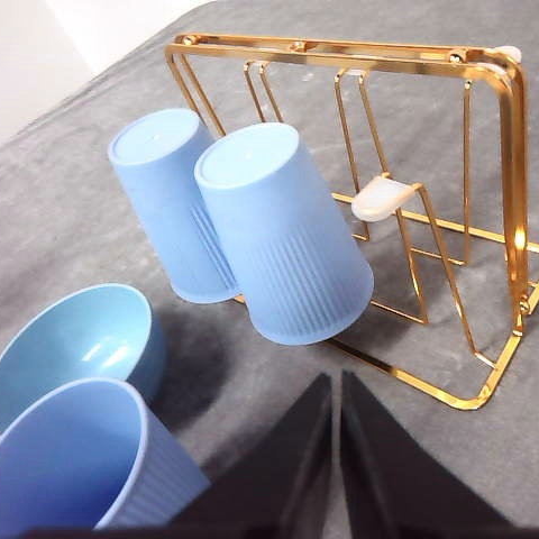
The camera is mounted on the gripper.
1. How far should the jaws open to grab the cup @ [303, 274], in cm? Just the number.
6.5
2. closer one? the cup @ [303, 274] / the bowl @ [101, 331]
cup
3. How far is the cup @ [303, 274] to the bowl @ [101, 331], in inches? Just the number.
7.7
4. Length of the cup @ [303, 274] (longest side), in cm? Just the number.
12.6
